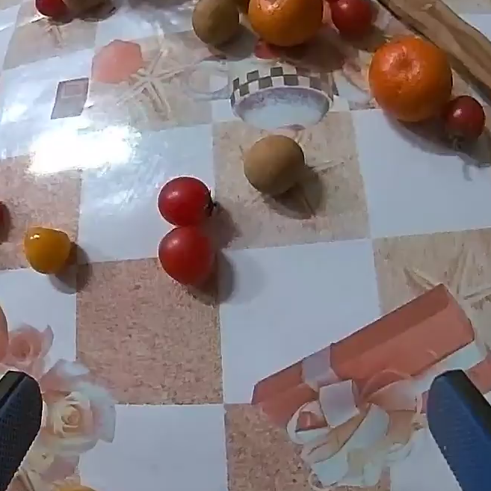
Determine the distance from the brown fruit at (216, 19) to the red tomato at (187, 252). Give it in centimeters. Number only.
12.0
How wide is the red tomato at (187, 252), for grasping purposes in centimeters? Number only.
2.4
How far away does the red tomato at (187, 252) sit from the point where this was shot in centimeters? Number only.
18.2
